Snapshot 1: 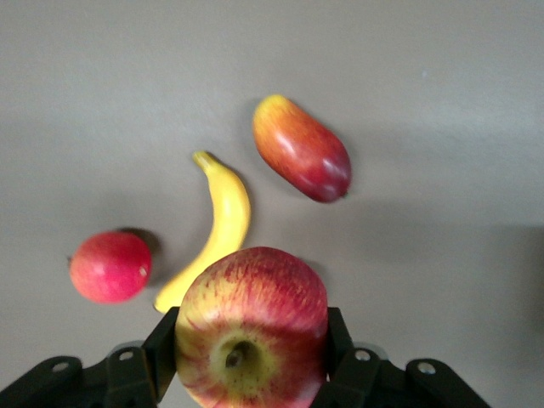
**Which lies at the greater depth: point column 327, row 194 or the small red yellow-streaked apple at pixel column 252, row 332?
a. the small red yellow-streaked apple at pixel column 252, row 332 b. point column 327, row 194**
b. point column 327, row 194

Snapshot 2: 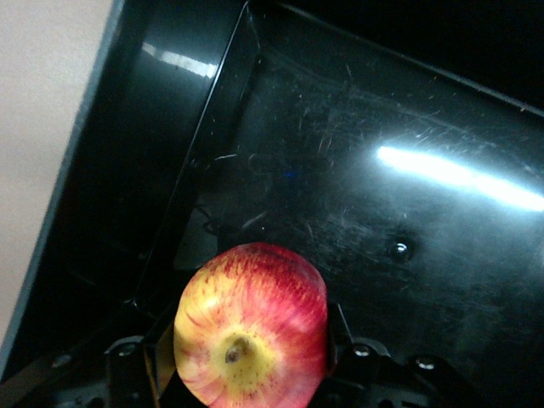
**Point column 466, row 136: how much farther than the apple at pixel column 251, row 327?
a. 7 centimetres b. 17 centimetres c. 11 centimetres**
a. 7 centimetres

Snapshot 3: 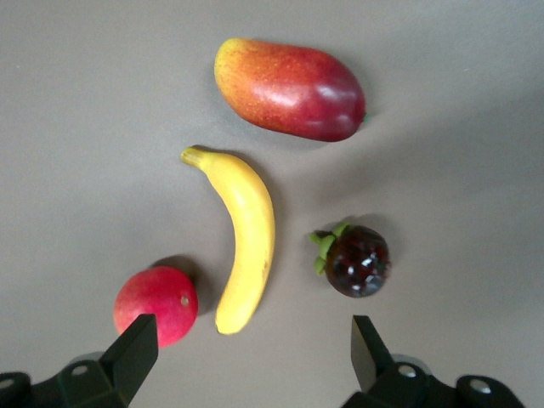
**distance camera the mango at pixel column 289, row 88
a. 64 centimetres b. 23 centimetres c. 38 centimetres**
b. 23 centimetres

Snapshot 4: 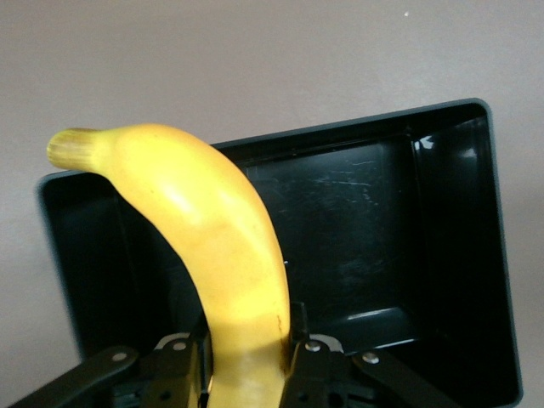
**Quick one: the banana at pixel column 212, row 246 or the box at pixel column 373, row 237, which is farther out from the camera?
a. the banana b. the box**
b. the box

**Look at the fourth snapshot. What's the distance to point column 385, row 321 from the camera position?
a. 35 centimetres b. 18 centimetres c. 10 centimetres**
a. 35 centimetres

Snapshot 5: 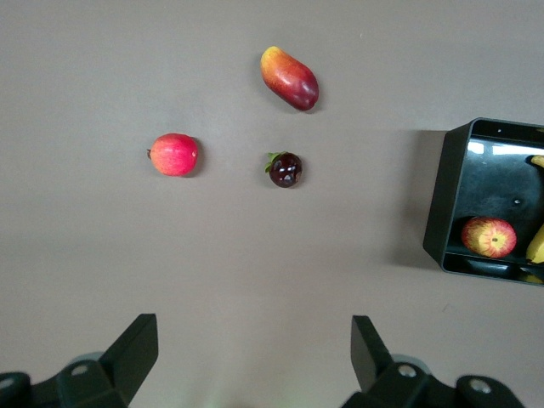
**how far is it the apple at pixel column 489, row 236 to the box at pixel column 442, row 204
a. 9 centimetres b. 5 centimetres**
a. 9 centimetres

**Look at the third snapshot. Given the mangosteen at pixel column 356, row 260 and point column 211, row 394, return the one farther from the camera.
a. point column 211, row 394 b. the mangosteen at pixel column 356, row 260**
a. point column 211, row 394

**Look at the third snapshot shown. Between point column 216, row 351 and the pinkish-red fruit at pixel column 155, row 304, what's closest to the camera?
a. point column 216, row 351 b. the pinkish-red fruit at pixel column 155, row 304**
b. the pinkish-red fruit at pixel column 155, row 304

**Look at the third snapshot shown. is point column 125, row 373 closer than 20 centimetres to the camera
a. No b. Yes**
b. Yes

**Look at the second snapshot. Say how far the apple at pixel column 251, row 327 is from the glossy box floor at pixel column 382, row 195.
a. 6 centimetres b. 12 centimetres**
b. 12 centimetres

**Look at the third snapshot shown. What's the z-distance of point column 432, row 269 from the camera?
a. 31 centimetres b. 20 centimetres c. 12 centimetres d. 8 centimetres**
a. 31 centimetres

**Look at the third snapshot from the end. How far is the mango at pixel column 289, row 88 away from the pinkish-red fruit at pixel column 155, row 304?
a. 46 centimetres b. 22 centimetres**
b. 22 centimetres

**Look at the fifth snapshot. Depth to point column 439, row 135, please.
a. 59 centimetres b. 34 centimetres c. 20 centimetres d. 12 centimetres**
a. 59 centimetres

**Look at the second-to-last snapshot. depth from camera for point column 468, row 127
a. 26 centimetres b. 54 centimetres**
a. 26 centimetres

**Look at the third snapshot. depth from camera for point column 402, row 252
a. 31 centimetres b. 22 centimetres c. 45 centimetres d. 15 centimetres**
a. 31 centimetres

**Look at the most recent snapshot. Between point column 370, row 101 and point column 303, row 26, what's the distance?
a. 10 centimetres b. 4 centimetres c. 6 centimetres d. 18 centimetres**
d. 18 centimetres

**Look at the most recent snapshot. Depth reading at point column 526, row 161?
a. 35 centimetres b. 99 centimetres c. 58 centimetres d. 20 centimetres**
c. 58 centimetres

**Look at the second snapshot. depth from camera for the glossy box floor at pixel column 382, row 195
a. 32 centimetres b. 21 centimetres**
b. 21 centimetres

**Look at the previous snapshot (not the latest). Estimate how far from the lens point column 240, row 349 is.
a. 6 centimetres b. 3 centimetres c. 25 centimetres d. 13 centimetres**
d. 13 centimetres

